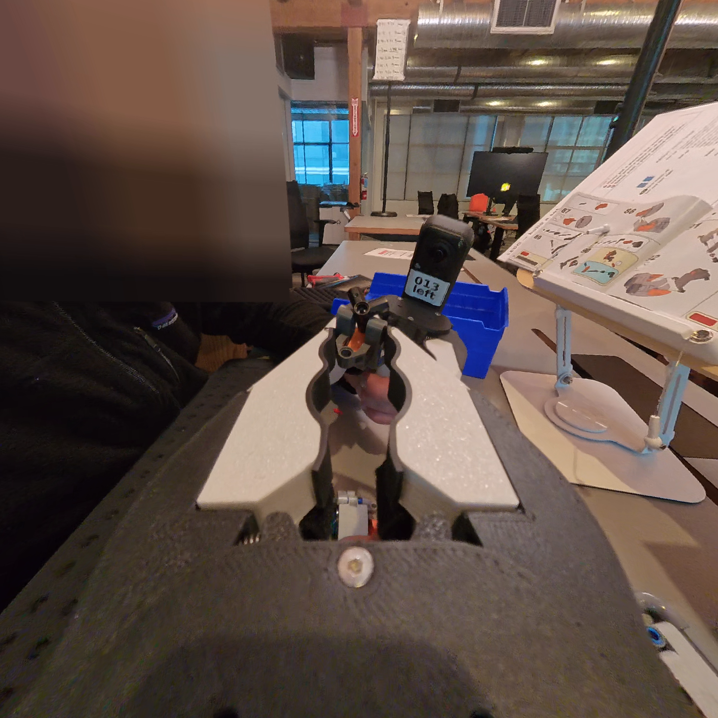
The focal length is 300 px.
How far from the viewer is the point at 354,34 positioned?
394.3 cm

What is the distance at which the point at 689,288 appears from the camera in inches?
10.43

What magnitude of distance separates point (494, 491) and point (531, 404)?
43.1 cm

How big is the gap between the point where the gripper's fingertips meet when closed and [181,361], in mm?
314

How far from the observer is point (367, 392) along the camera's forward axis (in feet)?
0.96

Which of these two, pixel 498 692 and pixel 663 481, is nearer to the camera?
pixel 498 692

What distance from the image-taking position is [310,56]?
15.977ft

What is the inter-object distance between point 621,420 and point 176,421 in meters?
0.57

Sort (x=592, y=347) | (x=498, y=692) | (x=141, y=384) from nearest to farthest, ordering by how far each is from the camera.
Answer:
(x=498, y=692) < (x=141, y=384) < (x=592, y=347)

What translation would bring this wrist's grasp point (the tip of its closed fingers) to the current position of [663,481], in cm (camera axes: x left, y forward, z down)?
(-32.6, 17.0, 14.6)

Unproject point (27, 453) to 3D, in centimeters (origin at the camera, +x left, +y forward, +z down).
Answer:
(24.4, 22.2, 7.0)

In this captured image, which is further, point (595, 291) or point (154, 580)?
point (595, 291)

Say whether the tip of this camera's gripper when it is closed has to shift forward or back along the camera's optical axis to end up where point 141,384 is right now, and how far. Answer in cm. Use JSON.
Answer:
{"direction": "forward", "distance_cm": 15.6}

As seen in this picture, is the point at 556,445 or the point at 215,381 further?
the point at 215,381

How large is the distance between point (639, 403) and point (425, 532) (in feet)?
1.84

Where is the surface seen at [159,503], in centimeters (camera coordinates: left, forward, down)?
(4.1, 6.2, 3.0)

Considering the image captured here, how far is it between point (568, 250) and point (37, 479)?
59.5cm

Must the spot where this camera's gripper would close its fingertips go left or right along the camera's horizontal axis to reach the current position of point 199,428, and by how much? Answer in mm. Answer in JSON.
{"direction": "left", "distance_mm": 188}

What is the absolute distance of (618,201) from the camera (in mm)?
390

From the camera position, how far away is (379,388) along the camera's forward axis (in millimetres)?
282

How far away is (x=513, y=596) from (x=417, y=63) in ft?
22.63

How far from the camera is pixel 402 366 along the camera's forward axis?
0.344 ft

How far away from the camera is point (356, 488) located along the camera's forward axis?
31.2cm

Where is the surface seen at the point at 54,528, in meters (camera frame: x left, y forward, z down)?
(0.240, 0.237, 0.133)

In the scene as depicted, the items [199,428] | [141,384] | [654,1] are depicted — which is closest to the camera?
[141,384]

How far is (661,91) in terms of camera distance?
175.31 inches
